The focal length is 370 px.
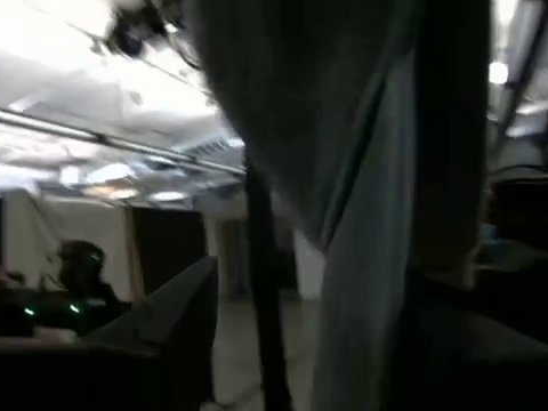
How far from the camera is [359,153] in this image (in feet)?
0.252

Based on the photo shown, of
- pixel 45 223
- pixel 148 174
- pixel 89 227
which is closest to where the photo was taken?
pixel 45 223

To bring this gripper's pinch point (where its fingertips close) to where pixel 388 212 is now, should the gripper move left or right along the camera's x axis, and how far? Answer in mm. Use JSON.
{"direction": "right", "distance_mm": 21}

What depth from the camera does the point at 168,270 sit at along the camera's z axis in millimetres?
2636

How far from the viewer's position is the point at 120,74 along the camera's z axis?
10.052 feet

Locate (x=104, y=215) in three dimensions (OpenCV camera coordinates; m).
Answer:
(-1.082, 0.062, 2.258)

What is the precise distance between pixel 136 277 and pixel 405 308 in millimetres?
2490

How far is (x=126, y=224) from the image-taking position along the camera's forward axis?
2402 mm

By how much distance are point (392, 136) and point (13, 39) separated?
3.305 m

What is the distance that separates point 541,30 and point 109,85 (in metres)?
3.070

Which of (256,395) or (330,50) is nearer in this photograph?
(330,50)

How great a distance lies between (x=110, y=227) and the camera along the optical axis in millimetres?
2269

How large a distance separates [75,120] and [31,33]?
1112mm

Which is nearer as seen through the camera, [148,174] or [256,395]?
[256,395]

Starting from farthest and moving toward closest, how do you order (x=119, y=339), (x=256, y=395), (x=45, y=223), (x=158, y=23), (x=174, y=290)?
1. (x=256, y=395)
2. (x=158, y=23)
3. (x=45, y=223)
4. (x=174, y=290)
5. (x=119, y=339)

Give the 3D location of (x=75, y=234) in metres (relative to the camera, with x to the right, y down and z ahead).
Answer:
(-1.141, 0.168, 2.021)

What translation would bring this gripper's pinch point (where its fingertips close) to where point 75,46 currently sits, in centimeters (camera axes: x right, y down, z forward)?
(-151.4, -123.6, 256.6)

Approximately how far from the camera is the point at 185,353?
2.78 inches

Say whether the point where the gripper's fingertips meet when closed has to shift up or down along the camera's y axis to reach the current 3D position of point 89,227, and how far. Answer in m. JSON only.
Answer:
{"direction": "down", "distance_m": 0.115}

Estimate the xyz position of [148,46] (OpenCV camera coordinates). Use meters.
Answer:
(-0.939, -1.193, 2.679)

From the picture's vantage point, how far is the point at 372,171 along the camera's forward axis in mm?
76

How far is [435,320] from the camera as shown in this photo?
0.069 metres

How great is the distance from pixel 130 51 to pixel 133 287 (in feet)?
5.629

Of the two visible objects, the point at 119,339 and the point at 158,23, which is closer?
the point at 119,339

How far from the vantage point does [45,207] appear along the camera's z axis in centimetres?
188.2

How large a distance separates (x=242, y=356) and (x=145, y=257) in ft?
6.919

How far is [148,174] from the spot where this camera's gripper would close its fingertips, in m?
4.662
